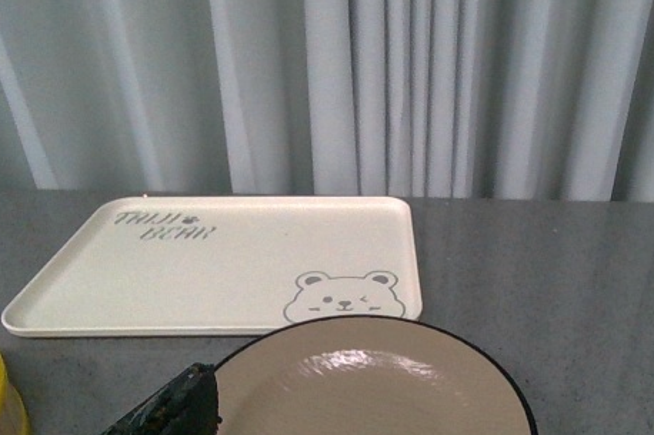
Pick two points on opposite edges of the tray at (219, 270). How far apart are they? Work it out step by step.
Actual span ≈ 38.2 cm
Opposite edges: (42, 267), (415, 263)
Apparent span = √((415 - 42)² + (267 - 263)²) = 373 px
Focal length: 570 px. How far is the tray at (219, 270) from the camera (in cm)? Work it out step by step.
Depth = focal length · actual span / apparent span = 570 · 38.2 / 373 = 58.4 cm
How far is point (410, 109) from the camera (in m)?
0.698
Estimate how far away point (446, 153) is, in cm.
73.1
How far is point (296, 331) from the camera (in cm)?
43.1
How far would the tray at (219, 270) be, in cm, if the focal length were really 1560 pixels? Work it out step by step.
Depth = focal length · actual span / apparent span = 1560 · 38.2 / 373 = 159.8 cm
